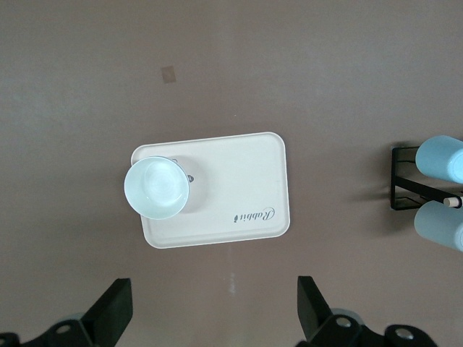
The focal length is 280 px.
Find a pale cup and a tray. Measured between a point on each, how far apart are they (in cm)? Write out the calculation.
Pale cup: pixel (157, 188), depth: about 55.4 cm
Tray: pixel (239, 188), depth: about 57.7 cm
Offset across the image: about 16.2 cm
Depth offset = 57.7 - 55.4 = 2.3 cm
Distance = sqrt(offset across the image^2 + depth offset^2) = sqrt(16.2^2 + 2.3^2) = 16.4 cm
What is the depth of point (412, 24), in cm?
52.1
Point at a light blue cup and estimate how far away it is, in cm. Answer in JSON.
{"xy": [441, 156], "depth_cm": 43.3}
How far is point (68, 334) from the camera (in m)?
0.10
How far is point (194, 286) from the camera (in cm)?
62.0
